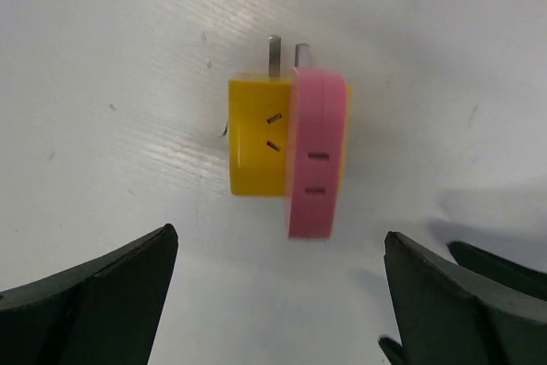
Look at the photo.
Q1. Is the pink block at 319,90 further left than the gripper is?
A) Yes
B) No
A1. B

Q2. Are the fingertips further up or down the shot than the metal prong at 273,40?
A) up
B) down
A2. B

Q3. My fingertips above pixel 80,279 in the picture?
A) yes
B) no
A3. A

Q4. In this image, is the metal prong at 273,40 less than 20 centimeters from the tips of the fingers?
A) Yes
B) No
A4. A

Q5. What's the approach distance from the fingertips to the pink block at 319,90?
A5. 1.7 centimeters

